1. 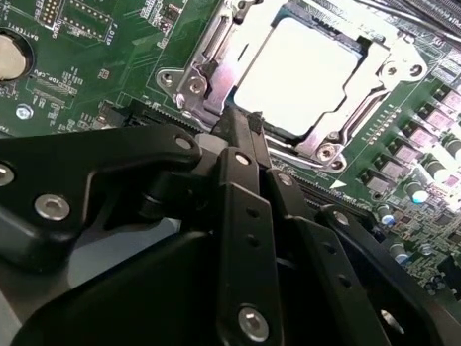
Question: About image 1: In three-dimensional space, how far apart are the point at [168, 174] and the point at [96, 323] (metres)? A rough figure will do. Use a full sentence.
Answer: distance from the point at [168, 174] to the point at [96, 323] is roughly 0.05 m

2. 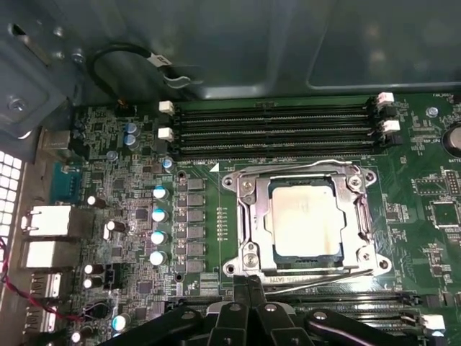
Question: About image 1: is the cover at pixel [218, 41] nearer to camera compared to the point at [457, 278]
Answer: yes

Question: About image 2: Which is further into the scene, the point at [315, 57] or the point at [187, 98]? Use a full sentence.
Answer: Between the point at [315, 57] and the point at [187, 98], the object deeper in the scene is the point at [187, 98].

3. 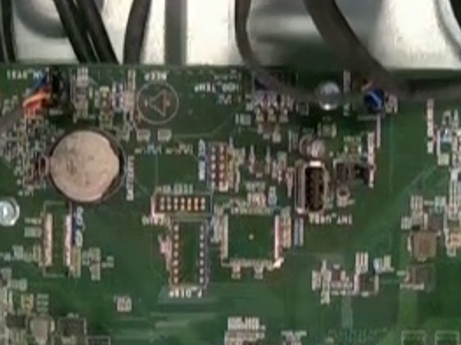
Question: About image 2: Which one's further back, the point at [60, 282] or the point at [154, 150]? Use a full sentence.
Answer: In terms of distance to the camera, between the point at [60, 282] and the point at [154, 150] the larger belongs to the point at [154, 150].

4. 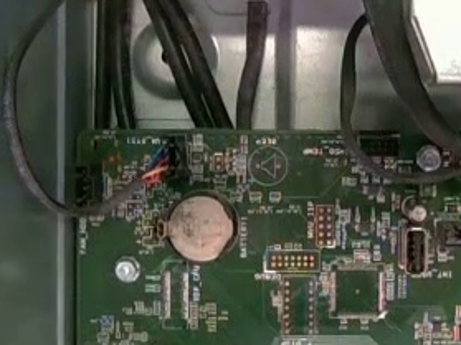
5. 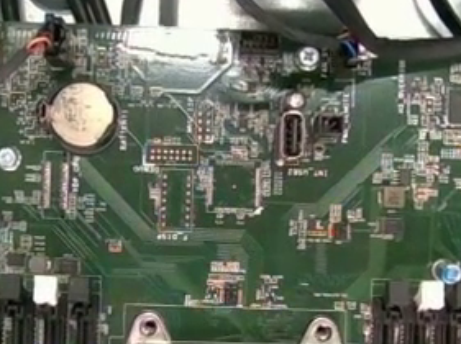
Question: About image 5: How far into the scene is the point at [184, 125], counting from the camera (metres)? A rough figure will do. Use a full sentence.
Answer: The picture puts the point at [184, 125] at a depth of 0.21 m.

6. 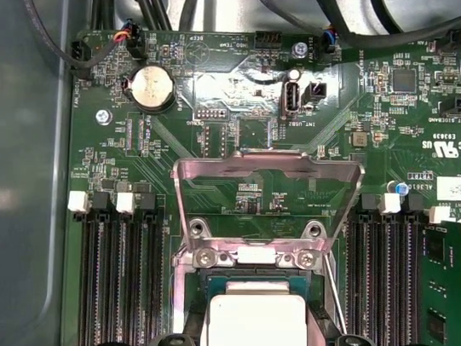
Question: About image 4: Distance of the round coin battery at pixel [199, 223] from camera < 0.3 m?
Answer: yes

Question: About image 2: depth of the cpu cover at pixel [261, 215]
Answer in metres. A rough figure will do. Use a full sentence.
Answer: The cpu cover at pixel [261, 215] is at a depth of 0.18 m.

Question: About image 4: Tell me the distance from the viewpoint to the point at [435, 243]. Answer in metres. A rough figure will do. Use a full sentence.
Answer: The point at [435, 243] has a depth from the camera of 0.20 m.

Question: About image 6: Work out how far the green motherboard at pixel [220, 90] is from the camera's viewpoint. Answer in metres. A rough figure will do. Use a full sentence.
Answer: Along the camera's viewing axis, the green motherboard at pixel [220, 90] is 0.16 m out.

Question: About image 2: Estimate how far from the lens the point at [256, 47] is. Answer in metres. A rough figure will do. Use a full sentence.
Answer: The picture puts the point at [256, 47] at a depth of 0.16 m.

